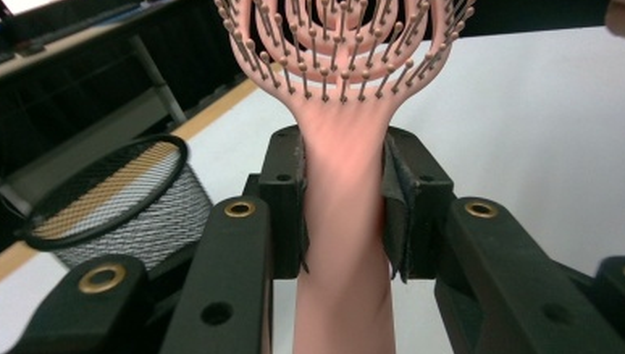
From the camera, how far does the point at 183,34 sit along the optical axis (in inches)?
78.00

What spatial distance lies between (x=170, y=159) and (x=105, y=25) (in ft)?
4.20

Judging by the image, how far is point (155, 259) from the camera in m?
0.18

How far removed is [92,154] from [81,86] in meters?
0.30

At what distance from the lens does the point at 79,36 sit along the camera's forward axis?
1221mm

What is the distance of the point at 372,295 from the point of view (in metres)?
0.09

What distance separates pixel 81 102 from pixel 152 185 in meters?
1.62

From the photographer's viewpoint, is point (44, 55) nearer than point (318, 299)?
No

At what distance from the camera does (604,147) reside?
0.802 ft

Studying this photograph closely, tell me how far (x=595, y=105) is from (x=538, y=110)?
41 mm

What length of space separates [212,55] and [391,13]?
2.27m

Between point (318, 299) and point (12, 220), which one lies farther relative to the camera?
point (12, 220)

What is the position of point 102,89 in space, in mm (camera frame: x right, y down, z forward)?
(-944, -393, 1575)

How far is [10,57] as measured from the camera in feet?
3.73

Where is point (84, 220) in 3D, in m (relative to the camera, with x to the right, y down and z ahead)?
(-0.133, 0.025, 0.206)

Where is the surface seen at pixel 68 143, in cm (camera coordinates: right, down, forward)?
(-103.7, -14.5, 149.4)

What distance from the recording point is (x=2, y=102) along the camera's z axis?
1.33m

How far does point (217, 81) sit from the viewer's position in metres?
2.20

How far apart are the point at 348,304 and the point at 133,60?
185.1 cm

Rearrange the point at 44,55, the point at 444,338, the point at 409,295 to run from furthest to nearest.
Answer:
the point at 44,55, the point at 409,295, the point at 444,338

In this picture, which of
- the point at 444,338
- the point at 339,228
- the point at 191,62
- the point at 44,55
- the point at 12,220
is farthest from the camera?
the point at 191,62

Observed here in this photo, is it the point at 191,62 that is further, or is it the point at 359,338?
the point at 191,62

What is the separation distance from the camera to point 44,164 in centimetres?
144.0
